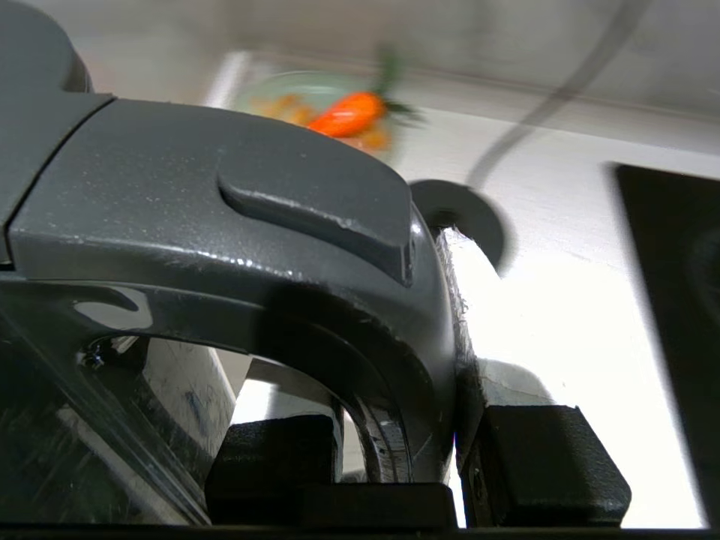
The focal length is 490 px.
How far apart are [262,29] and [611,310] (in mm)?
490

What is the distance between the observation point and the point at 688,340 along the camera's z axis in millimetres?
470

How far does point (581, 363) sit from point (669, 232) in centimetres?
22.2

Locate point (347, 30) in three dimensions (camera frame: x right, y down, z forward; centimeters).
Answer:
(-1.5, -27.4, 56.3)

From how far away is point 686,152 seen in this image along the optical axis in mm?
636

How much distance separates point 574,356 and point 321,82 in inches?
16.77

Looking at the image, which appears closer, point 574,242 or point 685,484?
point 685,484

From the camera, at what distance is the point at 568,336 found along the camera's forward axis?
46.2 centimetres

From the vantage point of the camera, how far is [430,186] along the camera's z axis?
55.4 cm

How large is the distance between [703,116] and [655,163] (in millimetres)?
78

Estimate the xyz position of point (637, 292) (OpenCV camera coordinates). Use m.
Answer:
(0.280, 0.023, 0.502)

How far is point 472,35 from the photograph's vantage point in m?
0.56

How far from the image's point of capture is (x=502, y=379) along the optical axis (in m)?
0.08

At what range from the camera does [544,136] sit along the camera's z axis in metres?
0.63

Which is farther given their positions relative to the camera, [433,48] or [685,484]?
[433,48]

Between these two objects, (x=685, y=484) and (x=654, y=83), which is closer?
(x=685, y=484)

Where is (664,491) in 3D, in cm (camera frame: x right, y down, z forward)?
(23.7, 17.3, 38.4)

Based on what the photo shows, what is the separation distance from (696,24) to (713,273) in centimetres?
26.4

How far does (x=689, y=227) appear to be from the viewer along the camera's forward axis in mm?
564

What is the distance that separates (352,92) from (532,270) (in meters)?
0.30

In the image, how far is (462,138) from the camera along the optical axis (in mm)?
615
